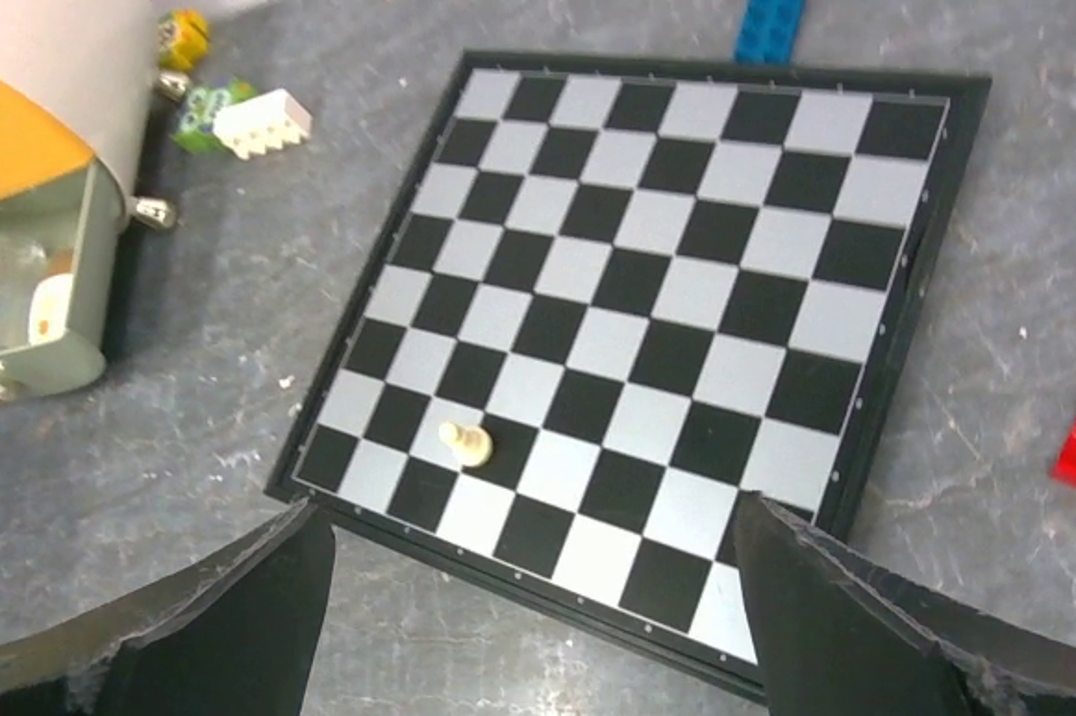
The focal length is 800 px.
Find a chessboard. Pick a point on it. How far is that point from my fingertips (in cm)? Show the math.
Where the fingertips would meet: at (532, 516), depth ≈ 15.0 cm
Chessboard: at (634, 302), depth ≈ 41.7 cm
Ahead = object depth − fingertip depth = 41.7 − 15.0 = 26.7 cm
Right of the fingertips ≈ 5.0 cm
Down from the fingertips ≈ -8.1 cm
Distance = √(ahead² + right² + down²) = √(26.7² + 5.0² + (-8.1)²) = 28.3 cm
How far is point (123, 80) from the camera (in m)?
0.567
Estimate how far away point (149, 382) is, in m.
0.576
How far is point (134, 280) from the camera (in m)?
0.620
